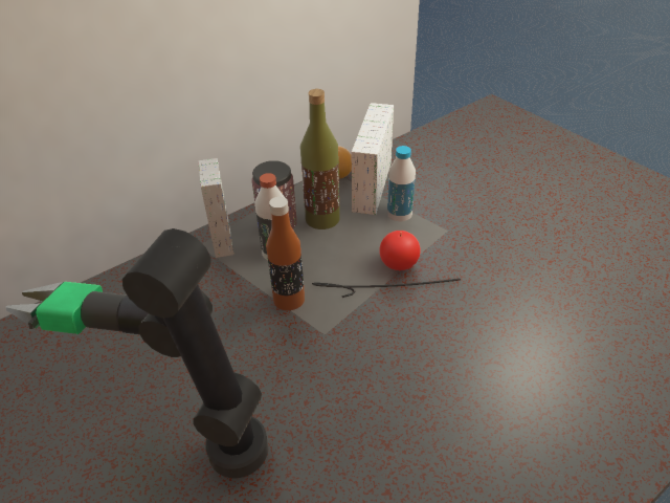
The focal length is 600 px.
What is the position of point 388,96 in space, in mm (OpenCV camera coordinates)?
(174, -500, 1952)

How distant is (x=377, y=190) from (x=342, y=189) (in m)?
0.130

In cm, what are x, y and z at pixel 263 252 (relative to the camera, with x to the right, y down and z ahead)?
(-14.6, 0.1, 122.5)

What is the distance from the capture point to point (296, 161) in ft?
6.067

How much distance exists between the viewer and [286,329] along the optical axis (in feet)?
3.581

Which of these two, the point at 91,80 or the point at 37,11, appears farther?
the point at 91,80

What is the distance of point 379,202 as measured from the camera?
4.470ft

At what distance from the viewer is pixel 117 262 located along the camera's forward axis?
64.23 inches

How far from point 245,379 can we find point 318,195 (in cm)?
50.3

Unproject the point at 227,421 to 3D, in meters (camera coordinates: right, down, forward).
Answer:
(-0.141, 0.223, 0.792)

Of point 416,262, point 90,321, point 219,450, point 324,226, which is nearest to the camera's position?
point 90,321

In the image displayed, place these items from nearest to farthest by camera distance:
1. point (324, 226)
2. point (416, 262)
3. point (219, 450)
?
point (219, 450), point (416, 262), point (324, 226)

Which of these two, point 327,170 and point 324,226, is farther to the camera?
point 324,226

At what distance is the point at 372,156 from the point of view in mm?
1230

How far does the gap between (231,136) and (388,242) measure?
27.11 inches

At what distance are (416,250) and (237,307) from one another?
1.171 ft

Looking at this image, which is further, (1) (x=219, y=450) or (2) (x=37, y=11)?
(2) (x=37, y=11)

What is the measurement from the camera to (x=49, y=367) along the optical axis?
1.042 metres

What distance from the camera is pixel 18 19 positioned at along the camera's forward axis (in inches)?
46.44

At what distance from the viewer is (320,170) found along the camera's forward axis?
119.5cm

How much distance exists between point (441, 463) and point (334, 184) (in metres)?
0.587

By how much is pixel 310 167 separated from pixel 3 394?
2.207 ft

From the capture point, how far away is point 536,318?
1.097 m
